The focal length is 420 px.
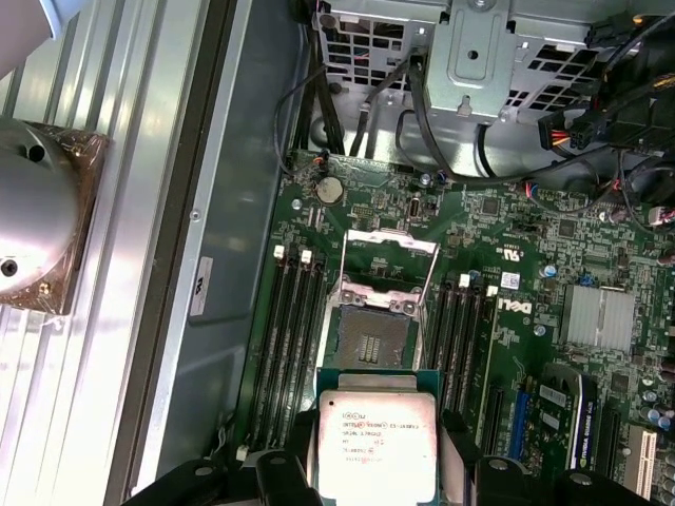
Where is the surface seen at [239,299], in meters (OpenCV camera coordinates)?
(-0.065, 0.026, 0.284)

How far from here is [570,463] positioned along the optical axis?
232 millimetres

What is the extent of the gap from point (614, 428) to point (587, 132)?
20.8 cm

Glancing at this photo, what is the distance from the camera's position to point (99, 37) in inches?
14.63

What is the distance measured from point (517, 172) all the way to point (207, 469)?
12.27 inches

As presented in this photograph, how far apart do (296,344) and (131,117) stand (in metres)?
0.246

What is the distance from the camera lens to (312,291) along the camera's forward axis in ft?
1.040

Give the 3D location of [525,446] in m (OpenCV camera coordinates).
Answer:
(0.132, 0.128, 0.287)

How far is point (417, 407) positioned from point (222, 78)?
156 mm

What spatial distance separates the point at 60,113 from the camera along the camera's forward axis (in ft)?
1.207

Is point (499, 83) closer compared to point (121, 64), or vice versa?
point (499, 83)

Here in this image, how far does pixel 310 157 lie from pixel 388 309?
13.2cm

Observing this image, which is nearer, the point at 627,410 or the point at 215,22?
the point at 215,22

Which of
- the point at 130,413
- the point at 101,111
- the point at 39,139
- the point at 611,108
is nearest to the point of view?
the point at 130,413

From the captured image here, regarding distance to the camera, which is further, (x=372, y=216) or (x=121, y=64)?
(x=121, y=64)

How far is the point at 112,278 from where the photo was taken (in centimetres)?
35.2

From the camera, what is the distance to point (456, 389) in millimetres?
304

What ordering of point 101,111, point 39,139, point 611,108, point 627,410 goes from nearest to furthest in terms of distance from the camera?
1. point 611,108
2. point 627,410
3. point 39,139
4. point 101,111

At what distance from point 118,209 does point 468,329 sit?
0.997 feet

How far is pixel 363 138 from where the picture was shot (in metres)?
0.344

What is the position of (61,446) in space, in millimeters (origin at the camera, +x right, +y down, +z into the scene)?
(-227, 154, 342)

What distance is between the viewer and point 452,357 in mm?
306

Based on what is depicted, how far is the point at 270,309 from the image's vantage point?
0.318 m
